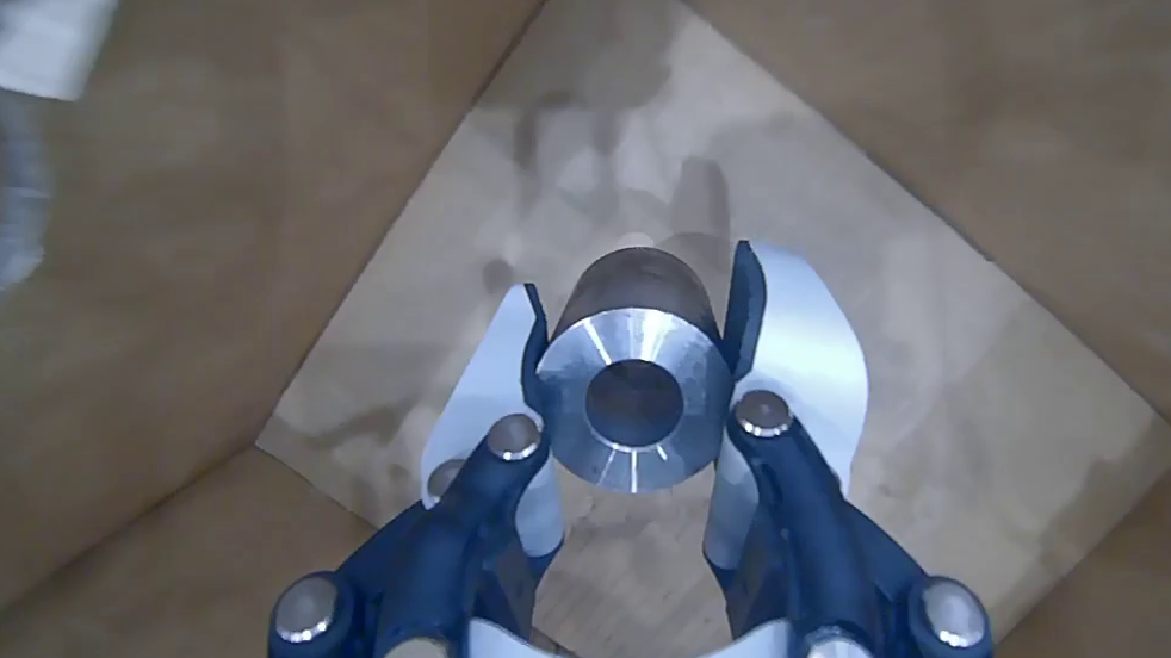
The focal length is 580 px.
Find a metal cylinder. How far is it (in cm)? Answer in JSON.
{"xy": [631, 404], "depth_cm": 10.9}
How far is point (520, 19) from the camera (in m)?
0.179
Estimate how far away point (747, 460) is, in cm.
8.6
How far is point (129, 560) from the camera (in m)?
0.154
